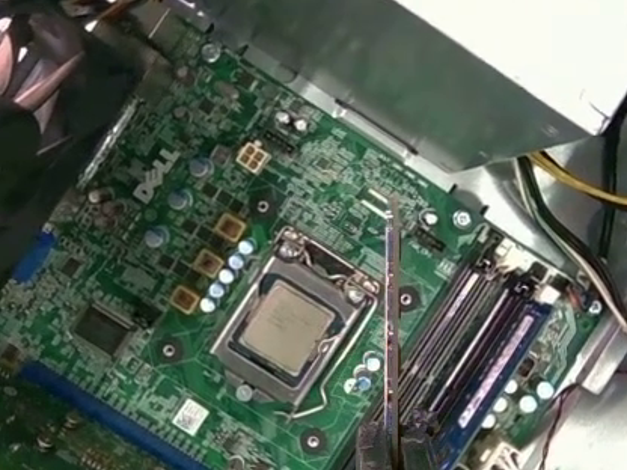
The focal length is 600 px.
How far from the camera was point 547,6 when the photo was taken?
0.119m

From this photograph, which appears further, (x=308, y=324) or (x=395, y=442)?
(x=308, y=324)

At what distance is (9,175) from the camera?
0.176 m

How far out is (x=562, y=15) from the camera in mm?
119

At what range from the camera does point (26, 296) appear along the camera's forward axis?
269 millimetres

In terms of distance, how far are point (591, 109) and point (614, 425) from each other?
0.218 m

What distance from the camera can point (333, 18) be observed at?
0.160 metres

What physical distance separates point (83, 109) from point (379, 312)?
0.474 feet

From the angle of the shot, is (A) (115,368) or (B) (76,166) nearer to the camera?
(B) (76,166)

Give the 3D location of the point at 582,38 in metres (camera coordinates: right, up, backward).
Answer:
(0.056, 0.041, -0.119)

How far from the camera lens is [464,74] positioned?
5.33 inches

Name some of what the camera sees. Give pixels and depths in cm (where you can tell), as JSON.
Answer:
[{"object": "stick", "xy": [391, 327]}, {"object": "processor socket", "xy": [285, 330], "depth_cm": 26.0}]

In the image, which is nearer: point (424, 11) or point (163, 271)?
point (424, 11)

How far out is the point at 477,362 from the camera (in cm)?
25.6

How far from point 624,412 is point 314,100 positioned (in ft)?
0.690

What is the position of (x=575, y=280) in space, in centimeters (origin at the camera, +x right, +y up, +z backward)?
(11.7, -2.1, -26.1)

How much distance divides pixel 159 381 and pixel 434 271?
0.131 meters

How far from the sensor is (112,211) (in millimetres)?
262
